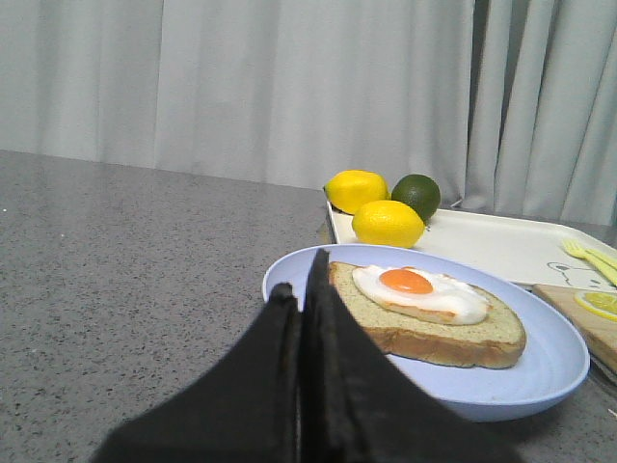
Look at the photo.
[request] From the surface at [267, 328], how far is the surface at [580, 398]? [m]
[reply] roughly 0.306 m
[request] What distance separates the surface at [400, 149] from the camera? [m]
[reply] It's 0.798 m away.
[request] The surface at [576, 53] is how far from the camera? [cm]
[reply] Approximately 75.9 cm.
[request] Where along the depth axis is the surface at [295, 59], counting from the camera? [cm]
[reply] It's about 74.4 cm away.
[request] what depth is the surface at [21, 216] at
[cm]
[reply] About 49.8 cm from the camera.
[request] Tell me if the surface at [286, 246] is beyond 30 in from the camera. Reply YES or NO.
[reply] NO
